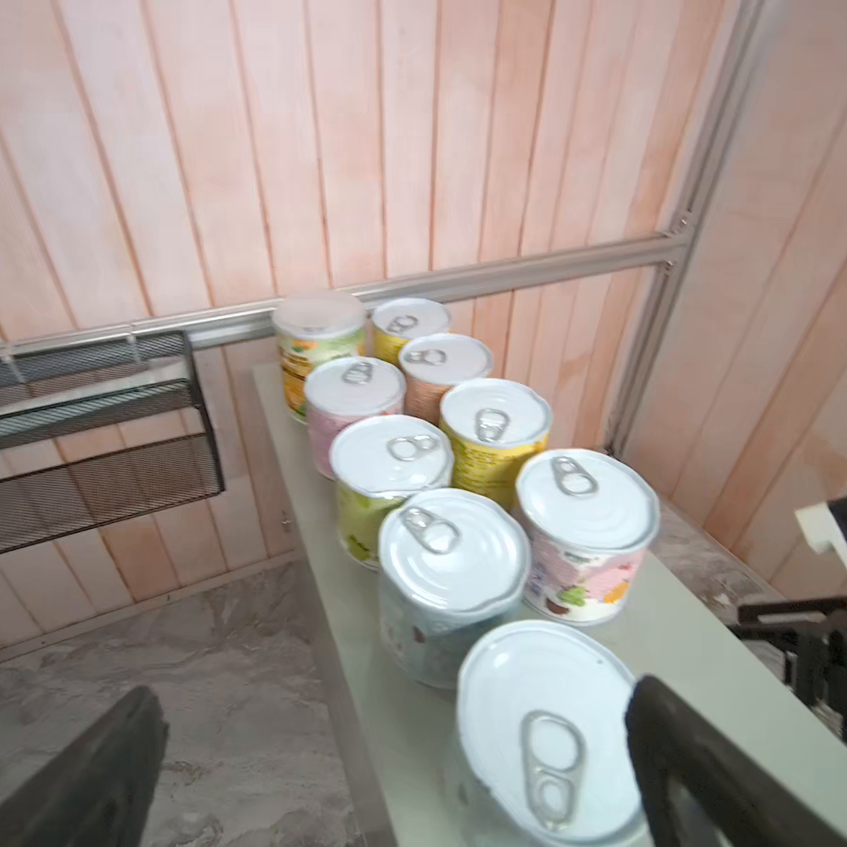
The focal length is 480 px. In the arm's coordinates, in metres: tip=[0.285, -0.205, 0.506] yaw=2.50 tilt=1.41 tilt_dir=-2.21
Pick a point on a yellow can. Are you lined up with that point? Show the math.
Yellow can: pixel (494, 413)
Going straight down, the gripper lands: below the image
Offset right in the image ≈ 0.071 m
Offset up in the image ≈ 0.229 m
Image right, in the arm's axes = (cos(yaw), sin(yaw)) = (cos(2.50), sin(2.50)) = (-0.801, 0.598)
Image up, in the arm's axes = (-sin(yaw), cos(yaw)) = (-0.598, -0.801)
Move = offset right * image right + offset up * image up = 0.071 * (-0.801, 0.598) + 0.229 * (-0.598, -0.801) = (-0.194, -0.141) m
Goal = tip + move = (0.285, -0.205) + (-0.194, -0.141) = (0.091, -0.346) m
Distance to move = sqrt((-0.194)^2 + (-0.141)^2) = 0.240 m
Lined up (within 0.02 m)? 0.240 >= 0.02, so no
